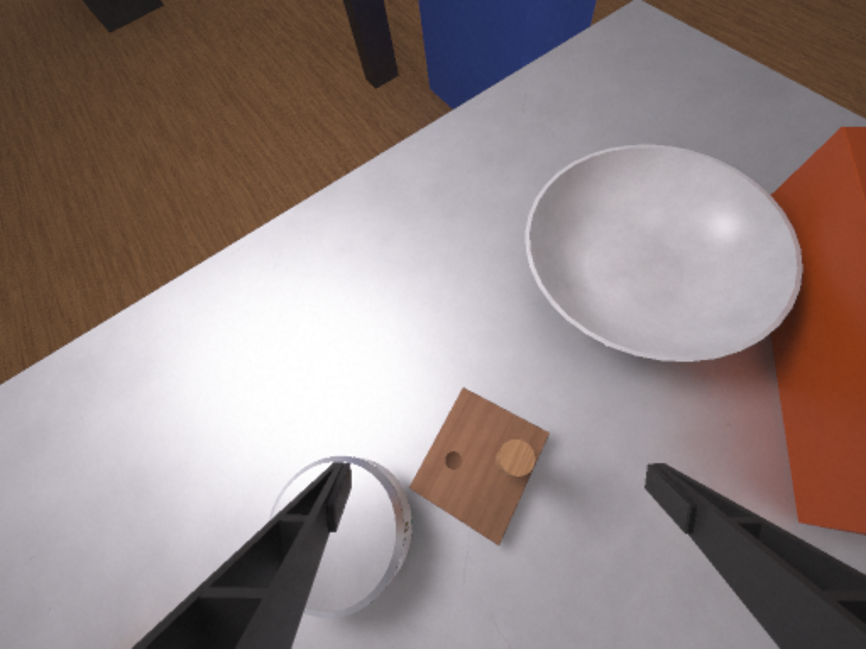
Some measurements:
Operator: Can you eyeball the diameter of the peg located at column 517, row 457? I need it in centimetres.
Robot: 2 cm
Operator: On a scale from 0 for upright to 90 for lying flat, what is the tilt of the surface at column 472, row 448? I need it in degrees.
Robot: 90 deg
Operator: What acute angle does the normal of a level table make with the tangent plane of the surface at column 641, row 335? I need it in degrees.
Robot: 53 deg
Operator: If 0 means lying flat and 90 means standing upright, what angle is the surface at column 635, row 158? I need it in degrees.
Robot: 63 deg
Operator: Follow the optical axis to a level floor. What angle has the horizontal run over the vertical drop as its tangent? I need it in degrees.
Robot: 23 deg
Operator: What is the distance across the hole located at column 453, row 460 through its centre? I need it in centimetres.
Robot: 1 cm
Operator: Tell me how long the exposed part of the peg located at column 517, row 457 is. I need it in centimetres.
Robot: 5 cm
